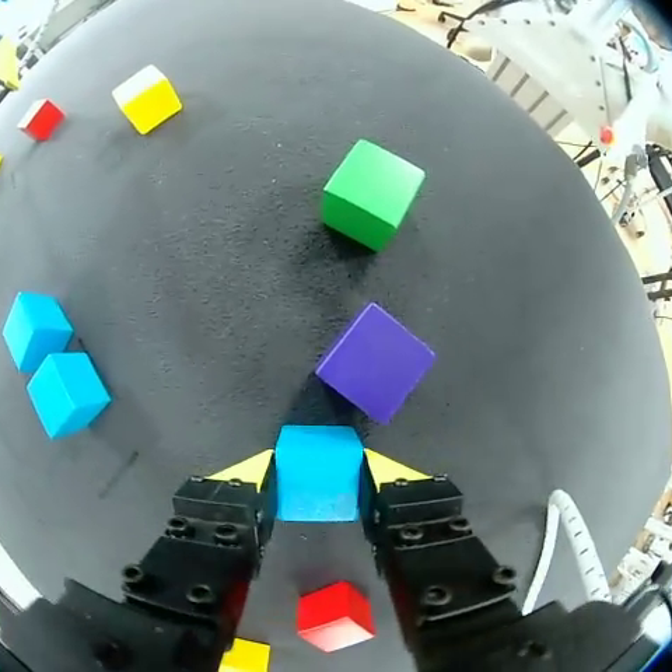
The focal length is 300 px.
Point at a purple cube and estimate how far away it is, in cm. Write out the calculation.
Position in the image: (375, 364)
Endpoints: (348, 399), (406, 328)
Size in pixels = sqrt((406 - 348)^2 + (399 - 328)^2) = 92 px
True size: about 3.0 cm
Depth = focal length * true size / size in pixels = 300 * 3.0 / 92 = 9.8 cm
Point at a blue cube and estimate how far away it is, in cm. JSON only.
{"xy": [317, 472], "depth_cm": 9.5}
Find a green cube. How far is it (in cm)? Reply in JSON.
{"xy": [373, 192], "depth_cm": 9.5}
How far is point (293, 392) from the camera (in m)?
0.123
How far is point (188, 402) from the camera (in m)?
0.122
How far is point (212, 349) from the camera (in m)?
0.123
